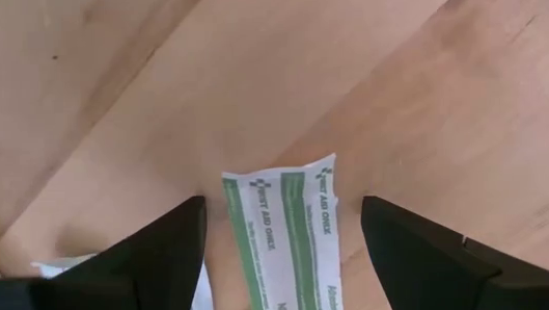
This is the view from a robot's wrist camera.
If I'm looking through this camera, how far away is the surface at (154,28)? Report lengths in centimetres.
8.8 cm
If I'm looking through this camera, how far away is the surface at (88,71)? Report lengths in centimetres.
9.0 cm
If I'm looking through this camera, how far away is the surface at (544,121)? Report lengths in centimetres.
11.4 cm
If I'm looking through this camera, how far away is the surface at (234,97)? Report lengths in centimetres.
9.8 cm
